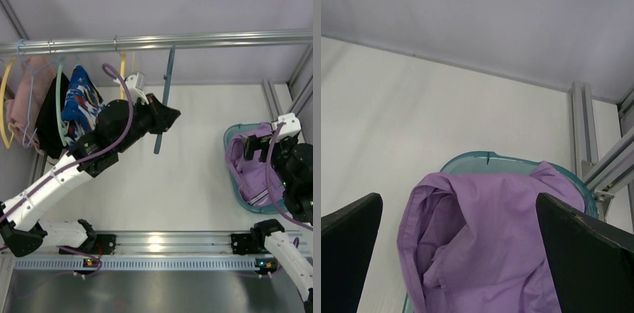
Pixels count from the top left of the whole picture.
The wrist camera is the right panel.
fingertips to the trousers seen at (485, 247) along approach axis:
1.3 in.
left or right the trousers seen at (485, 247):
Right.
